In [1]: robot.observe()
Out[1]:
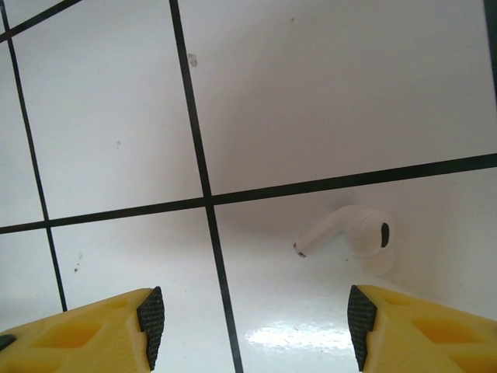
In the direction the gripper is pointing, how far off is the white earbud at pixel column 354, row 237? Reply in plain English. In the gripper's forward direction, the gap from the tips to the white earbud at pixel column 354, row 237 measures 19mm.
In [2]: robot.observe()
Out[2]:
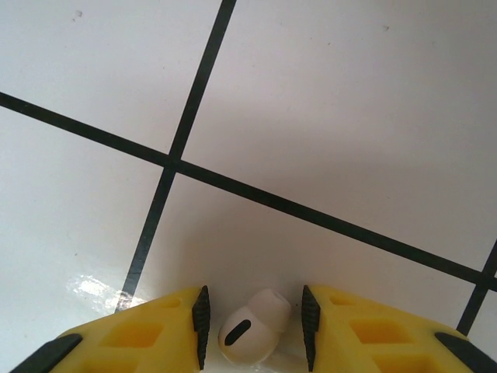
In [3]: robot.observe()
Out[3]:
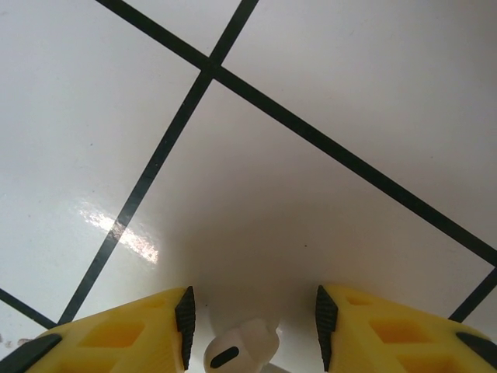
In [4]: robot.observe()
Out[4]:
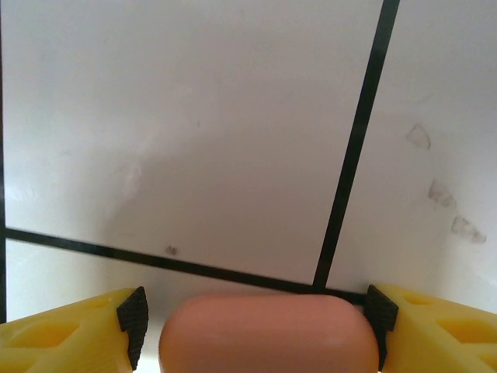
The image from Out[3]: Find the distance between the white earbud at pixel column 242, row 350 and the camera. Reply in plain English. The distance from the camera to the white earbud at pixel column 242, row 350 is 87mm.
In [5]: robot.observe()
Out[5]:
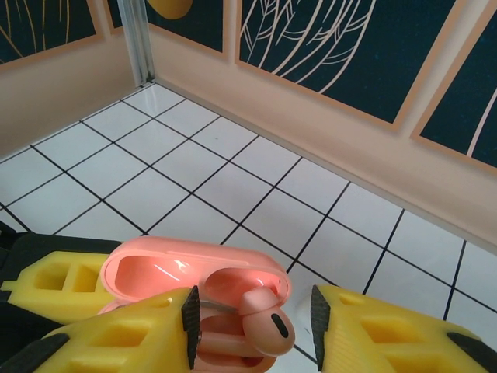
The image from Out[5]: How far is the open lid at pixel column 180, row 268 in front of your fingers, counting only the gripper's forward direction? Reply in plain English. For the fingertips to be even with the open lid at pixel column 180, row 268, the arm must advance 10mm.
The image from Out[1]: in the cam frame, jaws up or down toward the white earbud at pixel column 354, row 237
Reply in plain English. The gripper, to aim squarely at the white earbud at pixel column 354, row 237, must move in the image up.
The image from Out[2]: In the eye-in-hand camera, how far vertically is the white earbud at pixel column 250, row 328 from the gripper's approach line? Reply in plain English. Looking through the wrist camera, the vertical separation between the gripper's forward line and the white earbud at pixel column 250, row 328 is 4mm down.
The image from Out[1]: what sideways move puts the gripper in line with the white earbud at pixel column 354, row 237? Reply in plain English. In the left-right direction, the white earbud at pixel column 354, row 237 is displaced from the claw by 34mm to the right.
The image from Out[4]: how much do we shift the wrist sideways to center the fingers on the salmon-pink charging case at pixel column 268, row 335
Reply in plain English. The left-right offset of the salmon-pink charging case at pixel column 268, row 335 with respect to the end effector is 3mm to the right.
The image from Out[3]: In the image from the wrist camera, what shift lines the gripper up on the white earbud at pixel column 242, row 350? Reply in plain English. You point straight at the white earbud at pixel column 242, row 350 after moving 4mm to the left and 7mm down.
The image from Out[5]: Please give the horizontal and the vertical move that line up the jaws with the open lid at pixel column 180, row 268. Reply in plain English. Getting the TCP in line with the open lid at pixel column 180, row 268 takes 24mm to the left and 5mm up.
